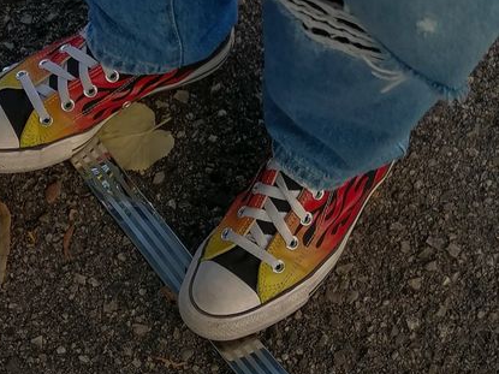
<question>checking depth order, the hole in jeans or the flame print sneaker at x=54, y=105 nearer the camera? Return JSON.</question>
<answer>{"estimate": "hole in jeans"}</answer>
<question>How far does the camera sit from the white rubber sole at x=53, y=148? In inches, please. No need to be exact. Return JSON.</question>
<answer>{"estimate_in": 47}</answer>
